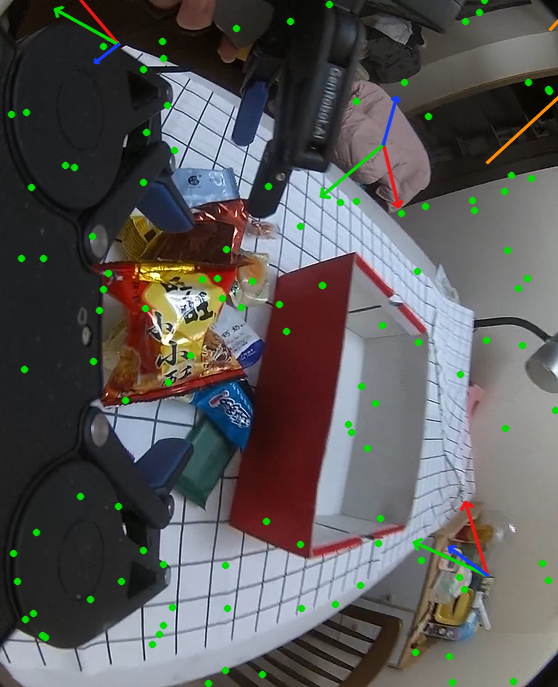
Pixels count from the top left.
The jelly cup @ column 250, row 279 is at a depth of 304mm.
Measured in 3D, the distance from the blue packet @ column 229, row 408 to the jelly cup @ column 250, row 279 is 124mm.
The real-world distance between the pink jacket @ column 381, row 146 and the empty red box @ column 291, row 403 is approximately 1022mm.
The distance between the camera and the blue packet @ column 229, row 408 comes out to 262mm.
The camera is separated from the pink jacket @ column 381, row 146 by 907mm.
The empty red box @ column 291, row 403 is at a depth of 284mm.
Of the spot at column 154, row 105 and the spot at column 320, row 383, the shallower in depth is the spot at column 154, row 105.
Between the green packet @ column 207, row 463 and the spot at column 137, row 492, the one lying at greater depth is the green packet @ column 207, row 463.
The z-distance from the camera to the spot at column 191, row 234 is 213mm.
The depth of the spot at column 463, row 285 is 1072mm.
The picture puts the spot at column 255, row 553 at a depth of 305mm.
